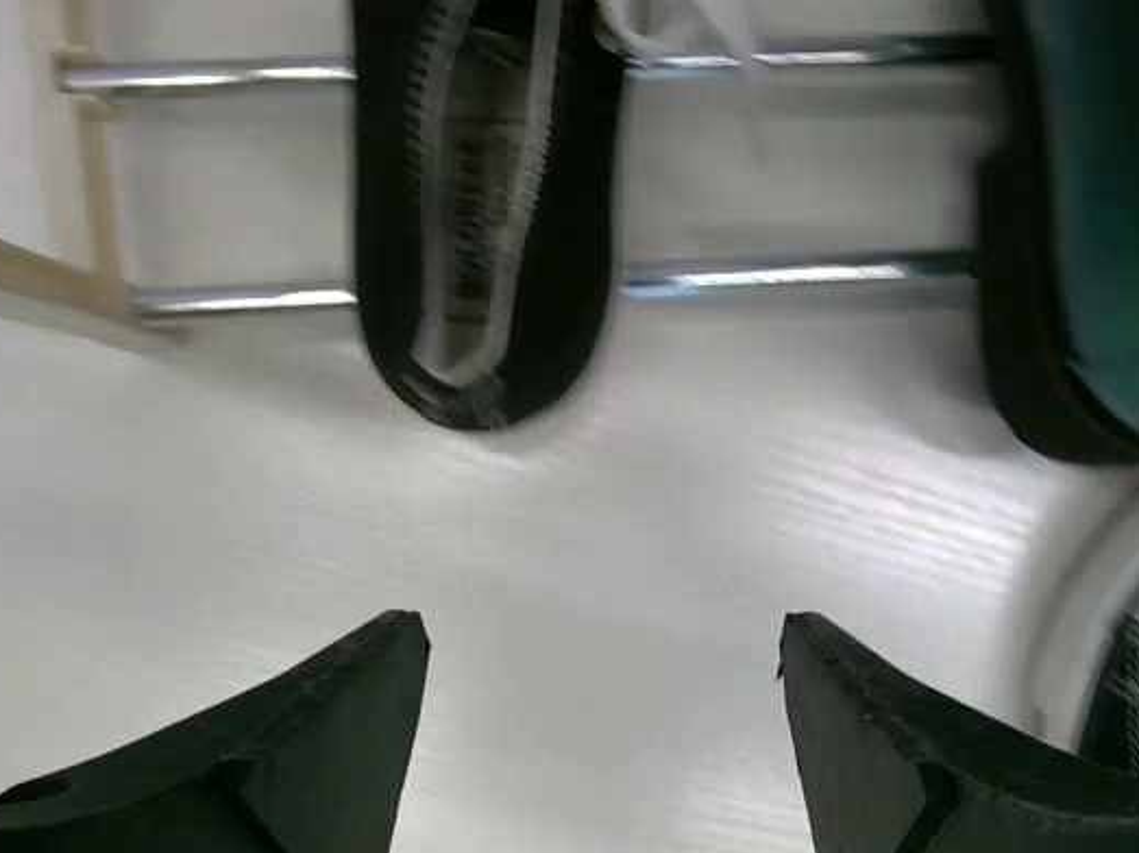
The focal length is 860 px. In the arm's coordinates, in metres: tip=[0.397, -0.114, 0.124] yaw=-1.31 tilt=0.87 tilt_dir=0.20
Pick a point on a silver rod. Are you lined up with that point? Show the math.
Silver rod: at (874, 53)
Going straight down, the gripper lands at: (588, 581)
Offset right in the picture ~ 0.076 m
Offset up in the picture ~ 0.143 m
Picture right, in the arm's axes = (cos(yaw), sin(yaw)) = (cos(-1.31), sin(-1.31)) = (0.258, -0.966)
Picture up, in the arm's axes = (-sin(yaw), cos(yaw)) = (0.966, 0.258)
Move = offset right * picture right + offset up * picture up = 0.076 * (0.258, -0.966) + 0.143 * (0.966, 0.258) = (0.158, -0.037) m
Target = tip + move = (0.397, -0.114) + (0.158, -0.037) = (0.555, -0.151) m
Distance to move = sqrt(0.158**2 + (-0.037)**2) = 0.162 m
Lined up (within 0.02 m)? 0.162 >= 0.02, so no
